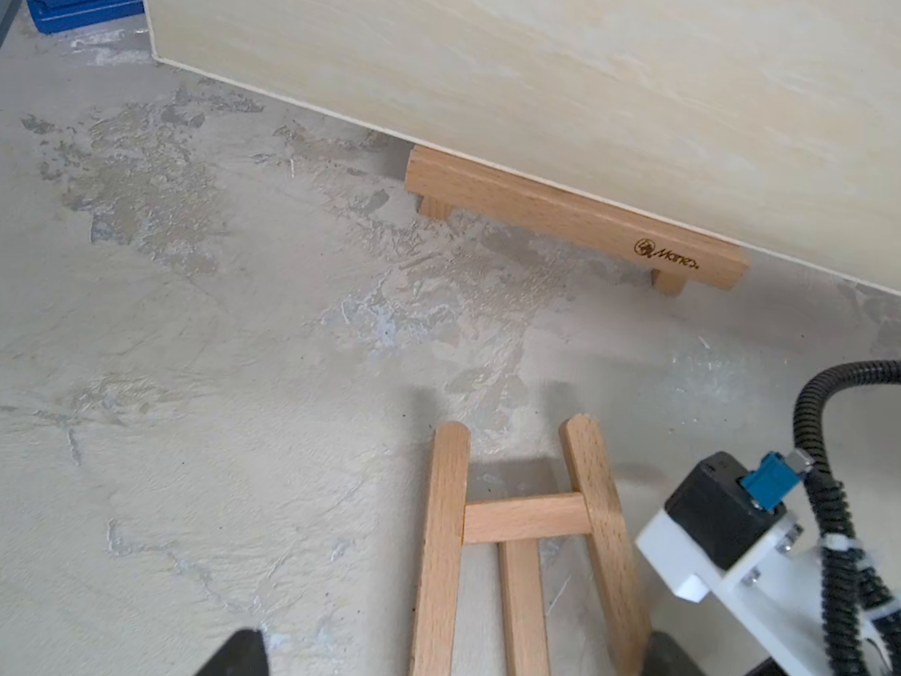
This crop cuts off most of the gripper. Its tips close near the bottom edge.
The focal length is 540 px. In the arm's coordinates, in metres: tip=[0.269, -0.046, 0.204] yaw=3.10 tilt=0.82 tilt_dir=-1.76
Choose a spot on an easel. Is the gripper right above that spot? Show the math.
Easel: at (433, 639)
Going straight down, the gripper lands at: (399, 595)
Gap right in the picture: about 0.016 m
Gap up in the picture: about -0.016 m
Picture right, in the arm's axes = (cos(yaw), sin(yaw)) = (cos(3.10), sin(3.10)) = (-0.999, 0.042)
Picture up, in the arm's axes = (-sin(yaw), cos(yaw)) = (-0.042, -0.999)
Move = gap right * picture right + gap up * picture up = 0.016 * (-0.999, 0.042) + (-0.016) * (-0.042, -0.999) = (-0.015, 0.017) m
Goal = tip + move = (0.269, -0.046) + (-0.015, 0.017) = (0.254, -0.029) m
Length of the move = sqrt((-0.015)^2 + 0.017^2) = 0.023 m
Lined up (within 0.02 m)? 0.023 >= 0.02, so no
